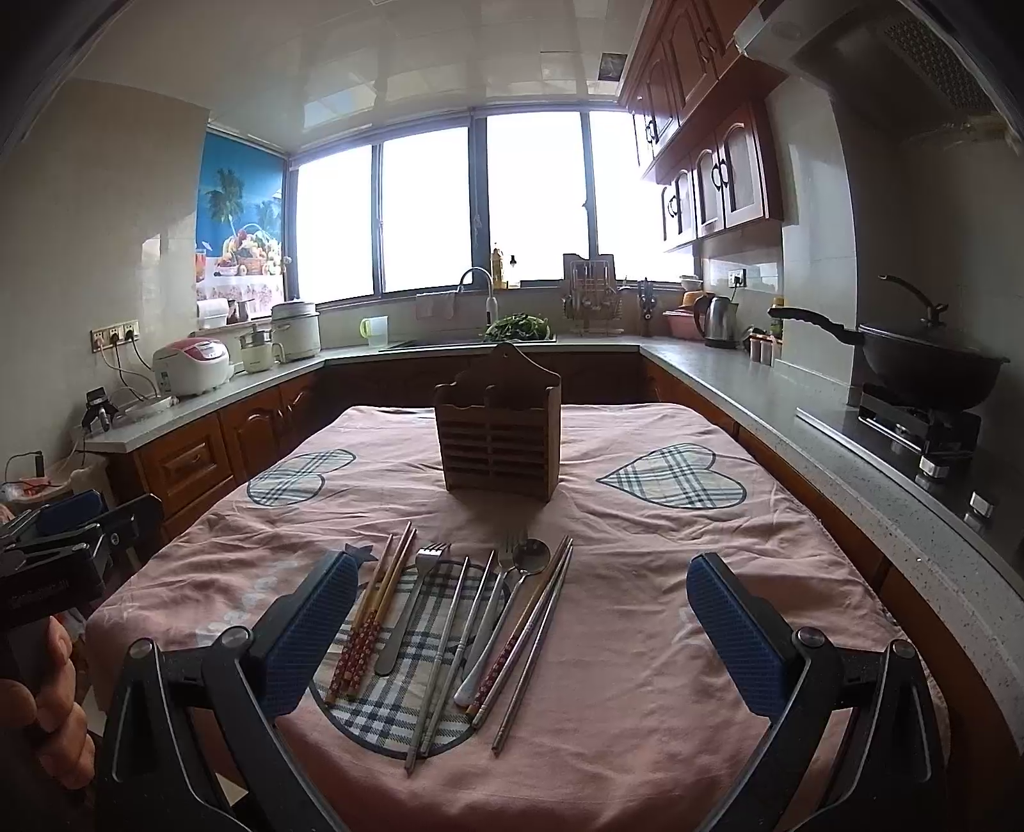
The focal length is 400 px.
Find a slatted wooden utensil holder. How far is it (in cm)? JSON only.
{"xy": [499, 417], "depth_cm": 46.5}
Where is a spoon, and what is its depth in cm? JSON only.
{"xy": [531, 555], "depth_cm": 35.1}
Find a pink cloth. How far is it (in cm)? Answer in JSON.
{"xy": [634, 729], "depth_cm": 18.7}
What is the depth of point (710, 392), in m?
0.794
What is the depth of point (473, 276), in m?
2.080
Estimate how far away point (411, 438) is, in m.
0.708
